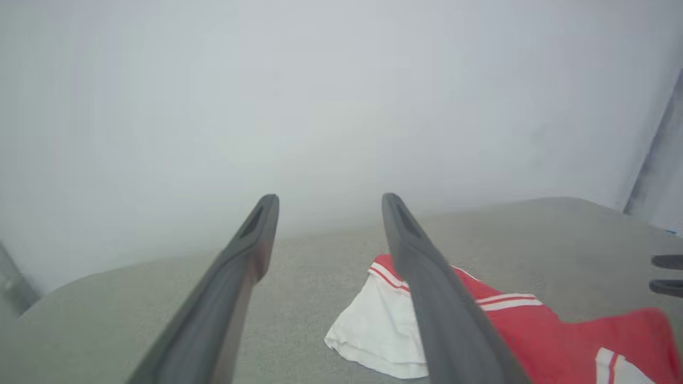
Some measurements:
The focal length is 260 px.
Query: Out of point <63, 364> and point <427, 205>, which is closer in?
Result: Point <63, 364>
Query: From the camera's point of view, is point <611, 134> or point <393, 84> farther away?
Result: Point <611, 134>
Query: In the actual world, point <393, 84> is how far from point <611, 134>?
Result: 0.793 m
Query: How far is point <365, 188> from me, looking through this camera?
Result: 0.676 m
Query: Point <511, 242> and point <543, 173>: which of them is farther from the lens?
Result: Point <543, 173>
